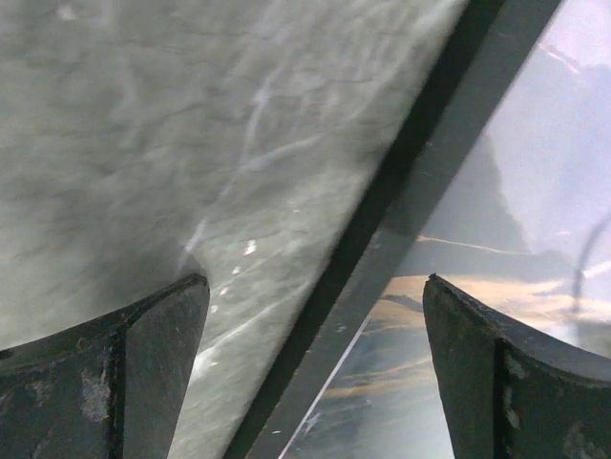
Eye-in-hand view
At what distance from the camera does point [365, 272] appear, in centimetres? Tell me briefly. Maybe 18.8 cm.
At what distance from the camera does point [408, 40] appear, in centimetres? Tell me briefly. Maybe 13.6 cm.
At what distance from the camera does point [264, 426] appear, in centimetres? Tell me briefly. Maybe 22.6 cm.
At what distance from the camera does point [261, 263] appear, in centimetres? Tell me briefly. Maybe 16.3 cm.
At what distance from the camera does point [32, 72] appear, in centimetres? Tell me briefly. Maybe 9.3 cm.
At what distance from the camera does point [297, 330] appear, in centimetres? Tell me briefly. Maybe 20.1 cm.
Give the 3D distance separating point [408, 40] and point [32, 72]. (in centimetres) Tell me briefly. It comes to 10.7 cm.
